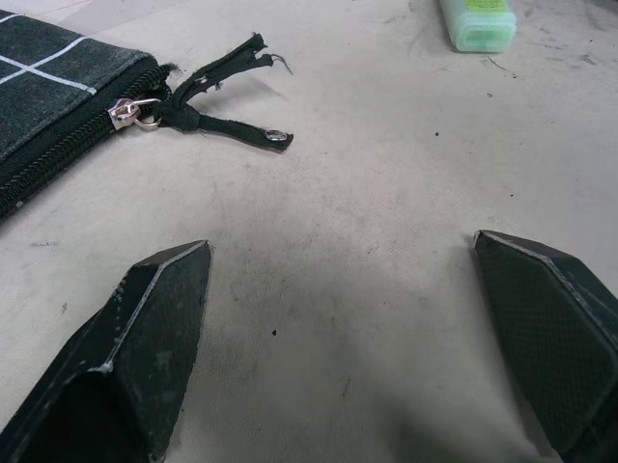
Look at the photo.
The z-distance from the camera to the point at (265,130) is 5.1 inches.
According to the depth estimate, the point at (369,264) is 4.1 inches from the camera.
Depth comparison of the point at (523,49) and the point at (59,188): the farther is the point at (523,49).
